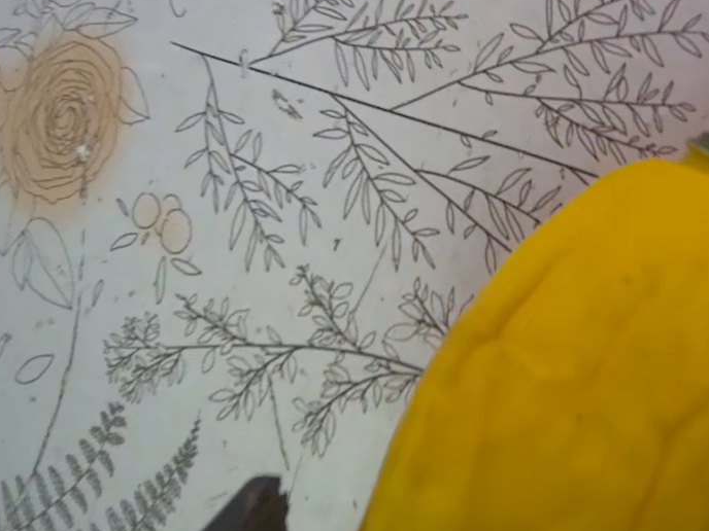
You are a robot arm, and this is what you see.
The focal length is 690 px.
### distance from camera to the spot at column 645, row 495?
82 millimetres

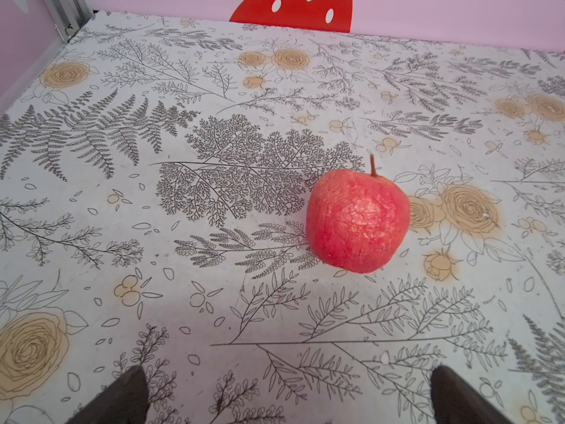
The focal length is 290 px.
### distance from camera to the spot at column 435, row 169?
225 millimetres

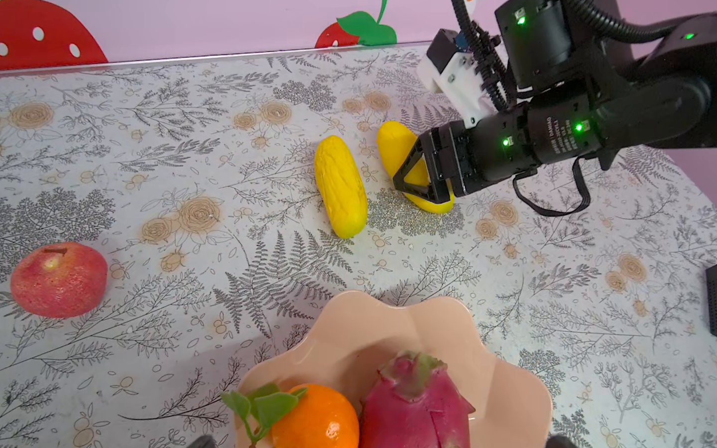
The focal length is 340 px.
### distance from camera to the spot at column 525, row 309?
355 millimetres

